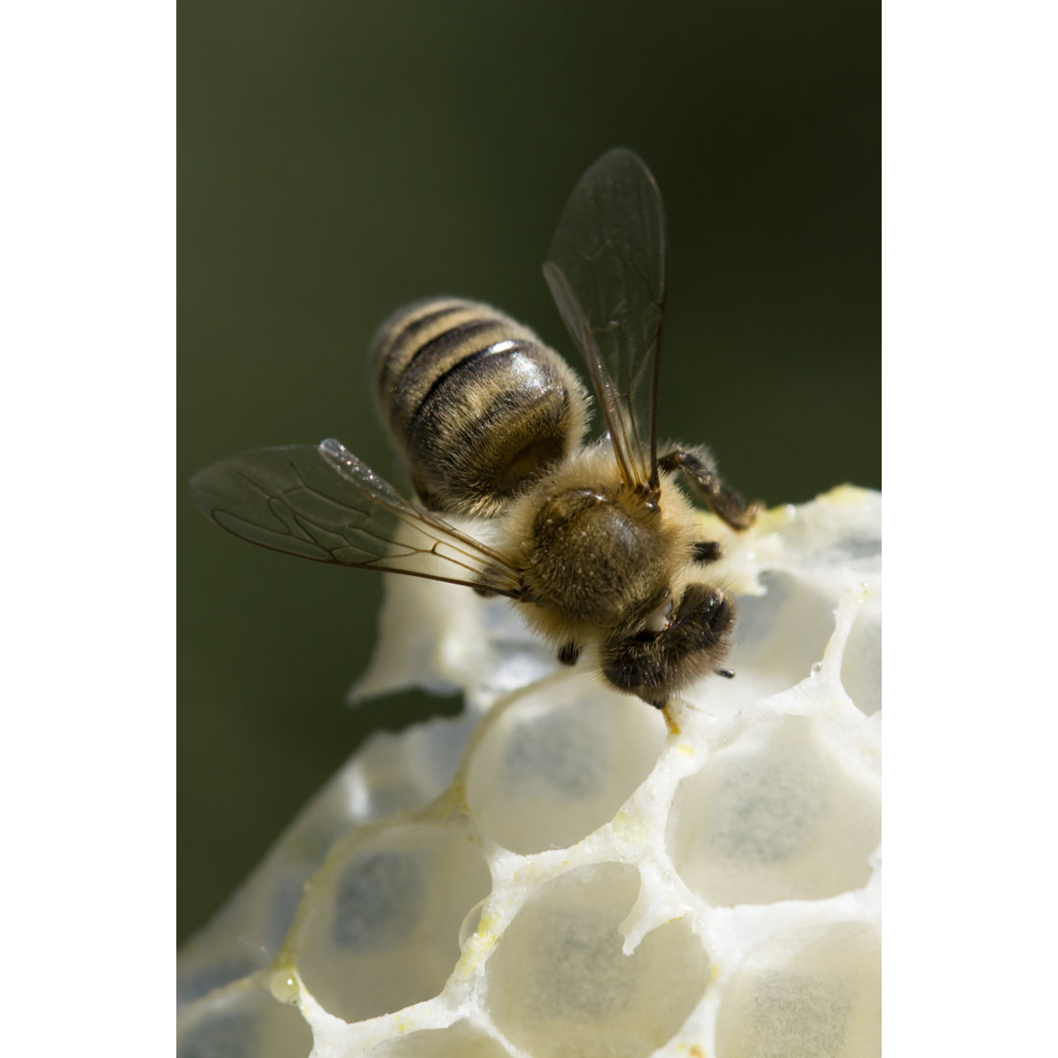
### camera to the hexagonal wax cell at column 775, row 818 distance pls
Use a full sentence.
The hexagonal wax cell at column 775, row 818 sits 5.1cm from the camera.

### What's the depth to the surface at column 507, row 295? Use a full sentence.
The surface at column 507, row 295 lies at roughly 6.9cm from the camera.

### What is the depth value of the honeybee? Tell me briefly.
The z-distance from the camera to the honeybee is 5.8cm.

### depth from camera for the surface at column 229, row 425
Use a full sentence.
The distance between the camera and the surface at column 229, row 425 comes out to 6.6cm.

